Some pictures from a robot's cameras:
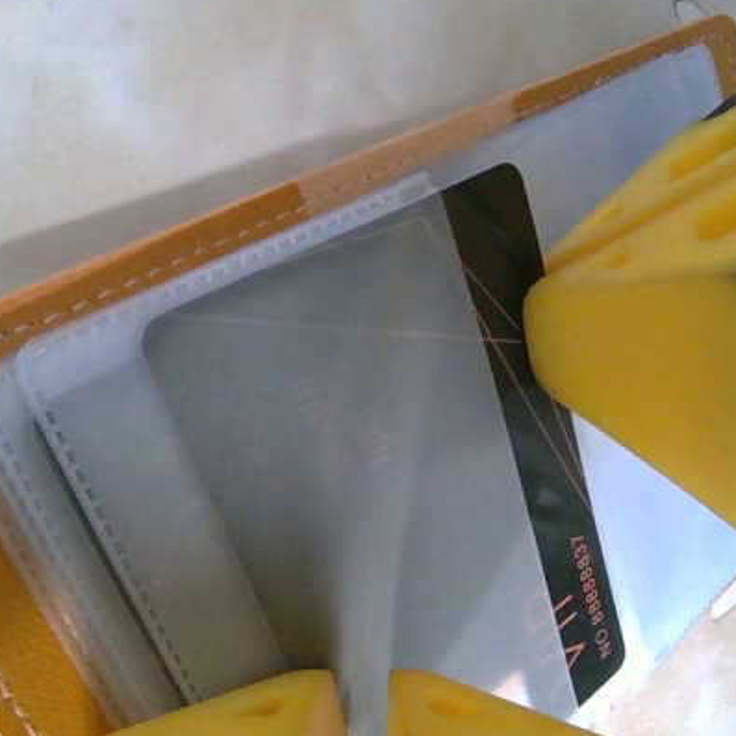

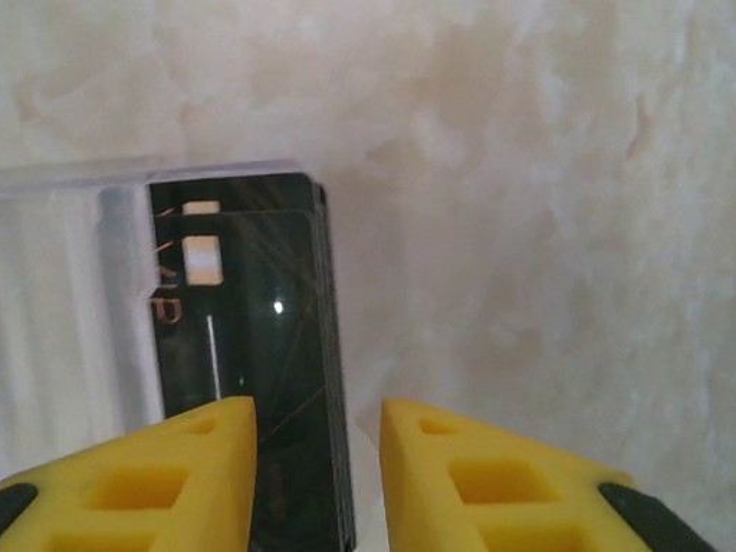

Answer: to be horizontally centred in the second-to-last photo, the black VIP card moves left.
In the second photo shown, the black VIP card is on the left.
